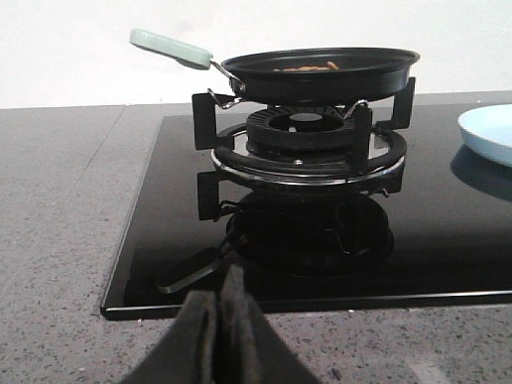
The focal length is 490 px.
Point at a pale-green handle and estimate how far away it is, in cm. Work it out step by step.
Location: (170, 46)
Edges: (130, 36), (211, 63)
Span in pixels = sqrt((211 - 130)^2 + (63 - 36)^2) = 85 px
True span ≈ 6.3 cm
Distance = focal length * true span / span in pixels = 490 * 6.3 / 85 = 36.3 cm
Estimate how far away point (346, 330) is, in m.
0.233
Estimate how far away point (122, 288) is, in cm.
26.7
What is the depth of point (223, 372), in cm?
10.6
